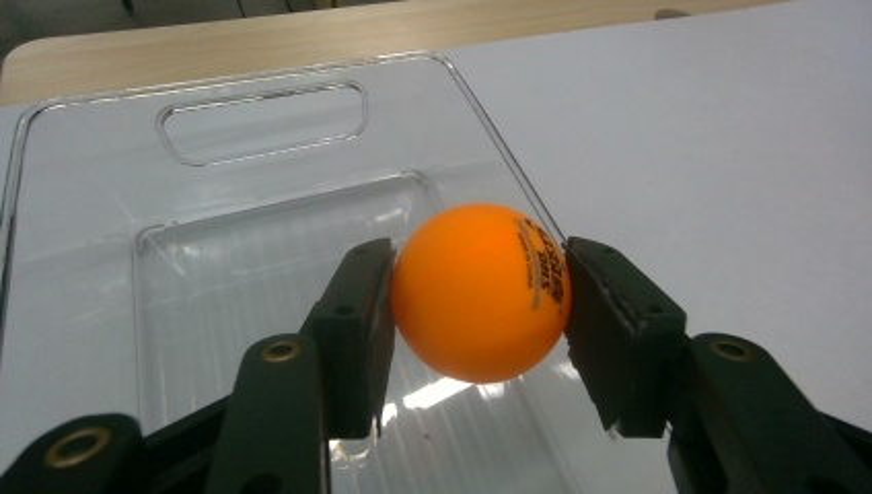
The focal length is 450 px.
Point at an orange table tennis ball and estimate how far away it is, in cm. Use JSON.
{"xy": [480, 283], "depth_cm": 7.4}
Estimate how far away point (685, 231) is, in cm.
26.0
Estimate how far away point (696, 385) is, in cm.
6.3
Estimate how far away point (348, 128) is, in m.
0.269
